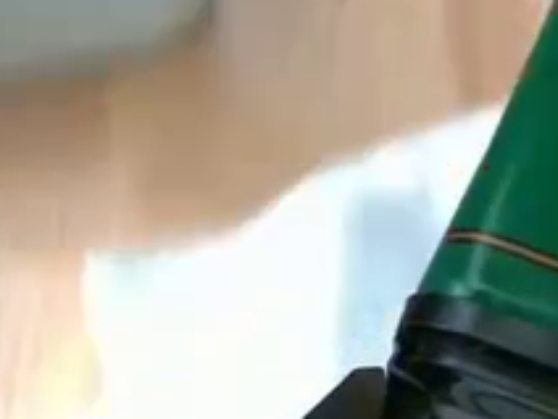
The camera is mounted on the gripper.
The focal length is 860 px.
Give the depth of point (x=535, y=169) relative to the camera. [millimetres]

Approximately 72 mm.

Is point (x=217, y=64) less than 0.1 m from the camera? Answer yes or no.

No.

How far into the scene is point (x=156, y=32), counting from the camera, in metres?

Approximately 0.23 m.

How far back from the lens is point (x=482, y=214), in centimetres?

Approximately 7 cm.

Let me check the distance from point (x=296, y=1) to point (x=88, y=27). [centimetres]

Approximately 6 cm.

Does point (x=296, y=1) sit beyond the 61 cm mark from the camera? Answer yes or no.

No.

